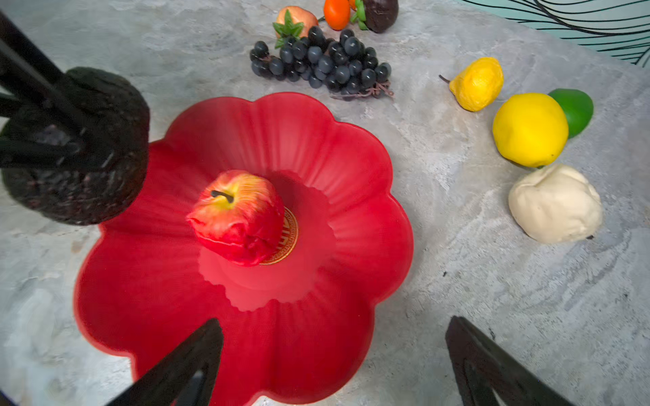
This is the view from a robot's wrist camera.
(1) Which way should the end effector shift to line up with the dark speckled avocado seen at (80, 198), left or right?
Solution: left
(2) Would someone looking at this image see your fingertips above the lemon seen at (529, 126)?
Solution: no
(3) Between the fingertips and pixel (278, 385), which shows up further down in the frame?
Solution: pixel (278, 385)
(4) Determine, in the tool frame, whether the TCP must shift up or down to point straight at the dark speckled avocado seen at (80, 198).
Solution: up
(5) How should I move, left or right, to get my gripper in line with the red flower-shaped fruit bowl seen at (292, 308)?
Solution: left
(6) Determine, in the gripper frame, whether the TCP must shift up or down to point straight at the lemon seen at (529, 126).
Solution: up
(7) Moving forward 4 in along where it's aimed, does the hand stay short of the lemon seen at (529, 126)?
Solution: yes
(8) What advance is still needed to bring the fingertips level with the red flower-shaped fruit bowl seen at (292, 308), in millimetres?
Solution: 77 mm
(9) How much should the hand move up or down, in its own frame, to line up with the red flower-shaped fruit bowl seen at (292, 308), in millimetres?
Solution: down: 82 mm
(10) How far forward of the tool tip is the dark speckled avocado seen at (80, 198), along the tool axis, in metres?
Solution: 0.043 m
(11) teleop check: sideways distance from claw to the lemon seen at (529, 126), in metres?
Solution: right: 0.211 m
